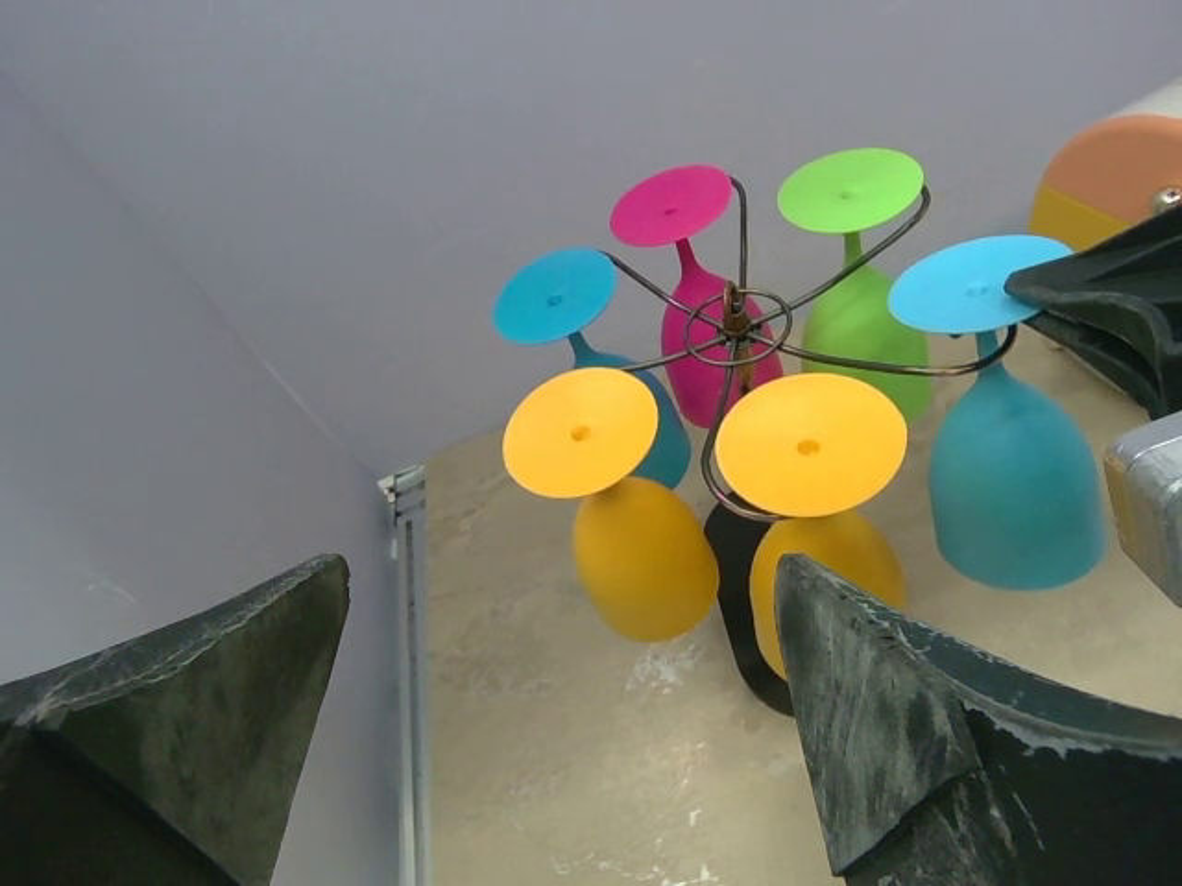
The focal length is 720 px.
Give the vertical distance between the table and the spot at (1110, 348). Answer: 36.0 centimeters
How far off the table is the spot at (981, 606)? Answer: 0.0 centimeters
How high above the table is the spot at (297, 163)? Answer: 35.9 centimeters
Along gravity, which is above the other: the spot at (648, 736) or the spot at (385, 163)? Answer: the spot at (385, 163)
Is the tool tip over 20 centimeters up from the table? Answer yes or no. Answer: yes
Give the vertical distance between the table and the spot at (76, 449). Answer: 34.8 centimeters
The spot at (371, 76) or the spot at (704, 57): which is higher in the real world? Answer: the spot at (371, 76)
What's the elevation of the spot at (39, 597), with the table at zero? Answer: 33.8 centimeters
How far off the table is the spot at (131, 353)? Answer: 33.7 centimeters
